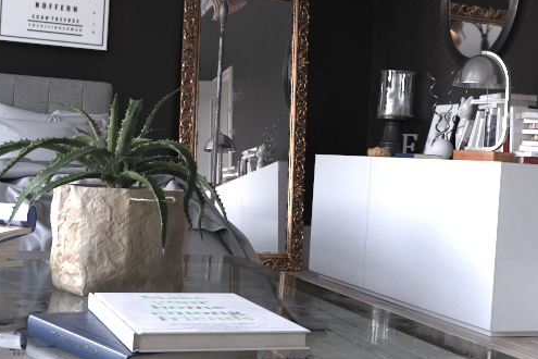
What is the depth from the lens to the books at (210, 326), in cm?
128.6
